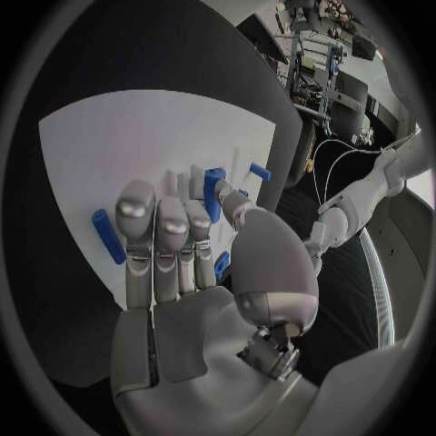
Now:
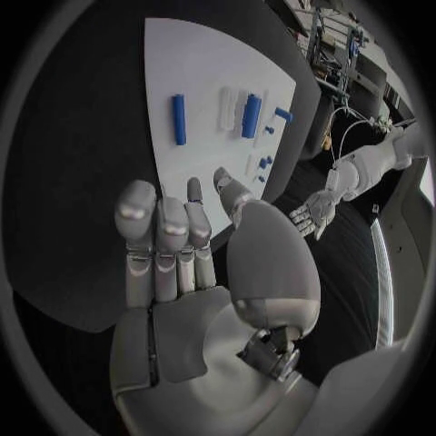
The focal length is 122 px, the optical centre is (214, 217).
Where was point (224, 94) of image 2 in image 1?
[171, 180]
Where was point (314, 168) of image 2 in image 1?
[299, 191]
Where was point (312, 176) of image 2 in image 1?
[296, 201]
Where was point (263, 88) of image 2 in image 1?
[232, 148]
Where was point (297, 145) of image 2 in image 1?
[279, 185]
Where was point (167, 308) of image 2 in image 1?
on the gripper
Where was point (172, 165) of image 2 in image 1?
[120, 274]
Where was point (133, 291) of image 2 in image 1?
on the gripper
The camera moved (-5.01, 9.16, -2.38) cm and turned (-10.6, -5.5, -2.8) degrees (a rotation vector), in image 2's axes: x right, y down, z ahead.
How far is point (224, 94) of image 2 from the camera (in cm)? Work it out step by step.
Match in image 1: (171, 180)
Lens distortion: too large to triangulate
Depth ≈ 14.9 cm
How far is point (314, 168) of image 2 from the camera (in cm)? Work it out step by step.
Match in image 1: (299, 191)
Lens distortion: too large to triangulate
Depth ≈ 208.6 cm
